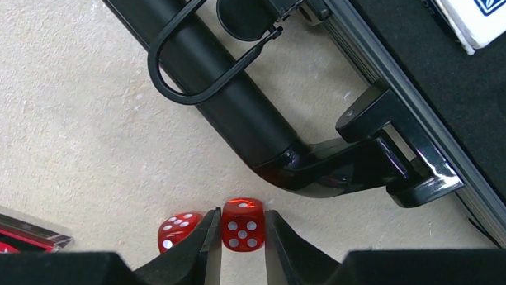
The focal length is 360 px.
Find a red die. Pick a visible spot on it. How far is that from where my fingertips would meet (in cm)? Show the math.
Where the fingertips would meet: pixel (243, 215), depth ≈ 14.6 cm
Red die: pixel (243, 209), depth ≈ 15.1 cm
Forward = object depth - fingertip depth = 15.1 - 14.6 = 0.5 cm
Right of the fingertips ≈ 0.0 cm
Down from the fingertips ≈ -0.1 cm
Total distance = √(forward² + right² + down²) = √(0.5² + 0.0² + (-0.1)²) = 0.5 cm
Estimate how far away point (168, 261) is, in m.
0.085
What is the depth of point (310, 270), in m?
0.077
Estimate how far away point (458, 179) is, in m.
0.101
